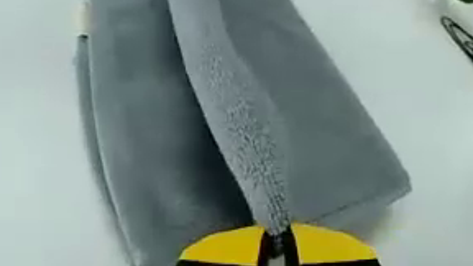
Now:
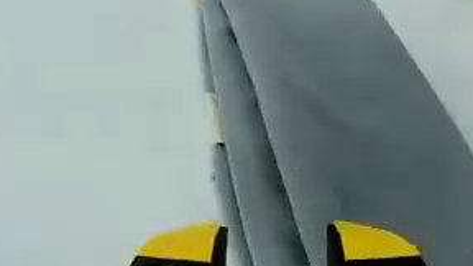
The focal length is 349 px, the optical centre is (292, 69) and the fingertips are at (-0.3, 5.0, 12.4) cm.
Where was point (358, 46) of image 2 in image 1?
out of view
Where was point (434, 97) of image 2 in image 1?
[317, 45]
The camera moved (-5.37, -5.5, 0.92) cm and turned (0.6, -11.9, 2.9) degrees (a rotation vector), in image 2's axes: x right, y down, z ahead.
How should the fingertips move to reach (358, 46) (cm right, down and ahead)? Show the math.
Same point in image 1: out of view, so can't triangulate
Estimated depth ≈ 32.0 cm
Right of the camera = (x - centre x) * depth / focal length = (358 - 292) * 32.0 / 349 = 6.1 cm
Down from the camera = (y - centre y) * depth / focal length = (46 - 69) * 32.0 / 349 = -2.1 cm
Offset = (right, down, depth) - fingertips = (6.1, -2.1, 32.0) - (-0.3, 5.0, 12.4) = (6.4, -7.1, 19.6) cm
Is that point where the fingertips would close? no
